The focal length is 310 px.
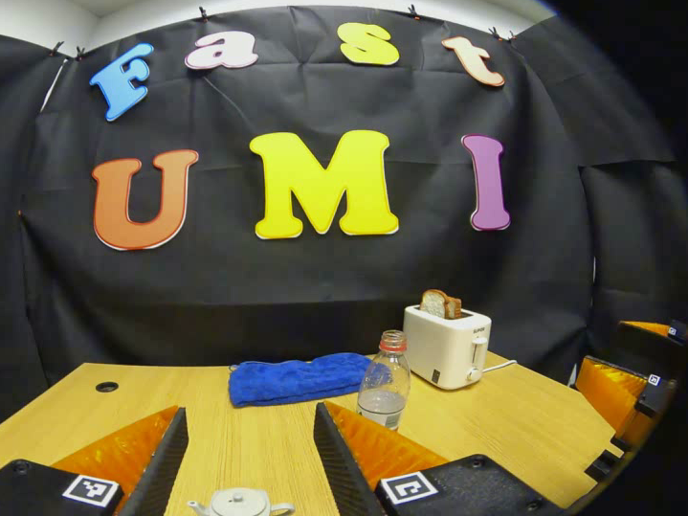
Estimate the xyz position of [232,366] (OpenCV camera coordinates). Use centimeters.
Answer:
(-24.5, 28.0, 61.8)

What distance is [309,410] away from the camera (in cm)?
49.1

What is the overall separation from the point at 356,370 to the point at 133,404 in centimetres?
46.2

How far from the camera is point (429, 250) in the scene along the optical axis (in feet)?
2.518

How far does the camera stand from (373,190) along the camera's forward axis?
29.38 inches

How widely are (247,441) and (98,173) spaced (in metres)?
0.823

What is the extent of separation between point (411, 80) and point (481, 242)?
1.943 feet

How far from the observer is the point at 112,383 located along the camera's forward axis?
0.465 meters

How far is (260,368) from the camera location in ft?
1.985

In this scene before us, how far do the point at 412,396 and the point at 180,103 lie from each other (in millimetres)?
1006

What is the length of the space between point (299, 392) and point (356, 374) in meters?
0.127

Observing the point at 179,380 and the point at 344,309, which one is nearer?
the point at 179,380

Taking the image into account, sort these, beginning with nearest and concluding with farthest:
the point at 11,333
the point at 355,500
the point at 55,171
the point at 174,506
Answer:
1. the point at 355,500
2. the point at 174,506
3. the point at 11,333
4. the point at 55,171

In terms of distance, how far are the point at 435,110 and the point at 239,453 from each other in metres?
1.054

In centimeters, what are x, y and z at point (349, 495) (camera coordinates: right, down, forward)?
(1.0, 8.7, 7.3)

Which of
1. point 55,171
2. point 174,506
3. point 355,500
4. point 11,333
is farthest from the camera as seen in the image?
point 55,171

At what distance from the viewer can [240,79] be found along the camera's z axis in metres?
0.706

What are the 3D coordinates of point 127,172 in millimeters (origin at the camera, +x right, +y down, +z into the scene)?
(-538, -276, 625)

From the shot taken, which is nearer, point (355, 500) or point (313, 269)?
point (355, 500)

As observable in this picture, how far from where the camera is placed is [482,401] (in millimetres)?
497

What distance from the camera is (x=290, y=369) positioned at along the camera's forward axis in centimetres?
60.4

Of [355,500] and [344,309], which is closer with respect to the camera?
[355,500]

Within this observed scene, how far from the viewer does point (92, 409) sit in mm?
347
